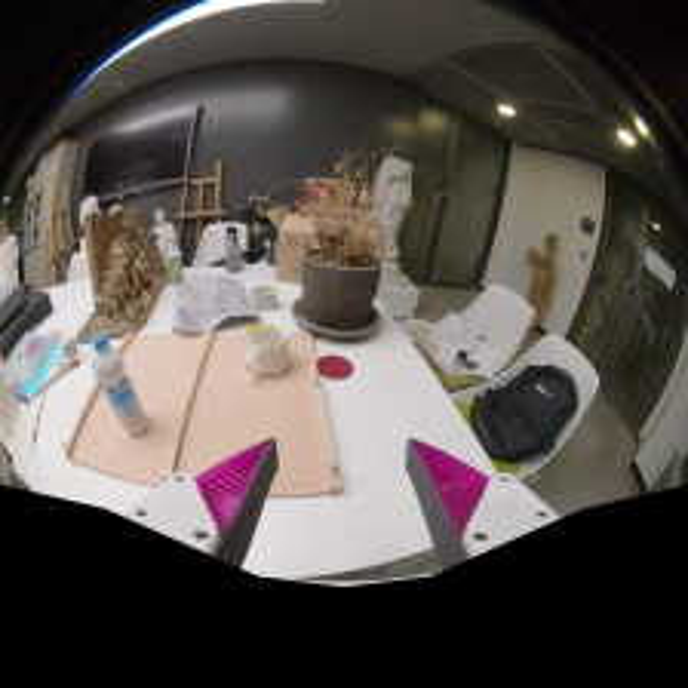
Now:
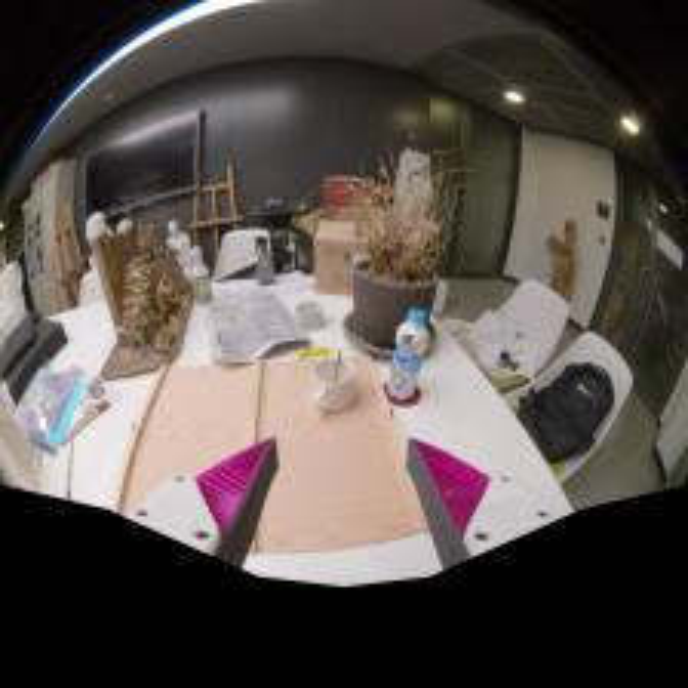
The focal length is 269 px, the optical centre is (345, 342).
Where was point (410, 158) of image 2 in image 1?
[391, 164]
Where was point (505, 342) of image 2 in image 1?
[466, 343]
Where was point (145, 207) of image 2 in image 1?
[137, 194]
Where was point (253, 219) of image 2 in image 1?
[234, 214]
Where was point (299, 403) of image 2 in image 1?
[237, 368]
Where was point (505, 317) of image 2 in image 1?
[468, 320]
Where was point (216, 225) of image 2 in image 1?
[200, 217]
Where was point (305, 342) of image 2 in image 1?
[254, 318]
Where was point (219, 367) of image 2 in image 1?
[176, 335]
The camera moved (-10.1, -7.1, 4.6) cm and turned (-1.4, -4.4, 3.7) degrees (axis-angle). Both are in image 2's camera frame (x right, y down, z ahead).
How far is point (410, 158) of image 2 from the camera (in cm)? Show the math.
Same point in image 1: (391, 164)
Lens distortion: too large to triangulate
Depth by eye ≈ 186.0 cm
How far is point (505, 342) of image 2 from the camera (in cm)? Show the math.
Same point in image 1: (466, 343)
Lens distortion: too large to triangulate
Depth by eye ≈ 126.9 cm
